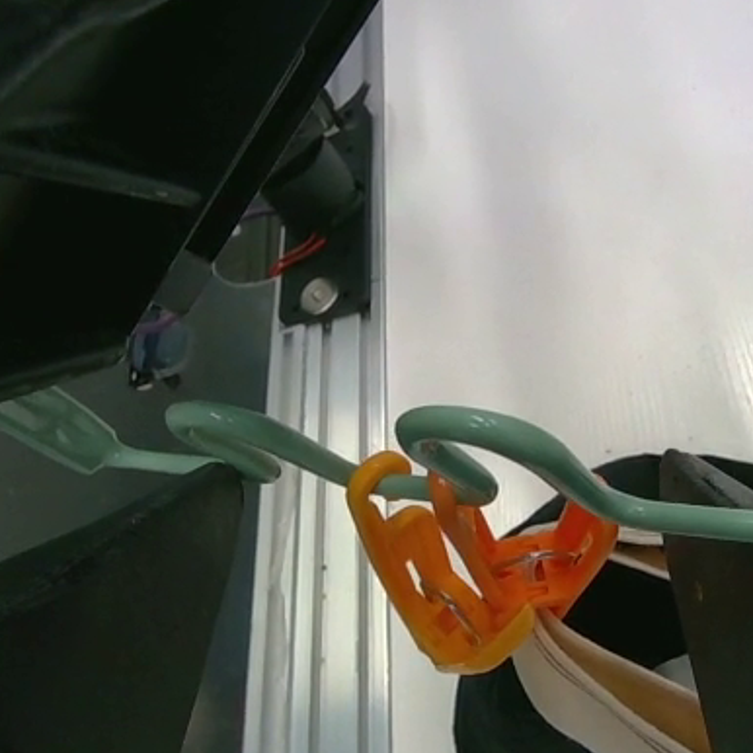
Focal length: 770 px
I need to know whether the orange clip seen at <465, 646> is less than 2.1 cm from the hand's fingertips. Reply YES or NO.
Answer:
NO
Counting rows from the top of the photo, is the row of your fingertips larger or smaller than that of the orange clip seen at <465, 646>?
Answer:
smaller
